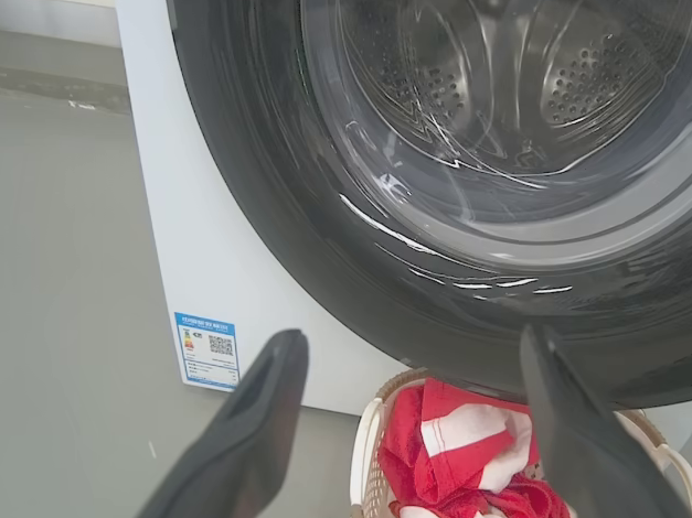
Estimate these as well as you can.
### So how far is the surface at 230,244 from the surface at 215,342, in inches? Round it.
5 in

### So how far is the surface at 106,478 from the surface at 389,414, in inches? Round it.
12 in

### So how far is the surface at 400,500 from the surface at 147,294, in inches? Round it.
18 in

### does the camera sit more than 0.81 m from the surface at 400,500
nope

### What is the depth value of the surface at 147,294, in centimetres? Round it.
76 cm

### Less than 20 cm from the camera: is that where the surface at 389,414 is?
nope

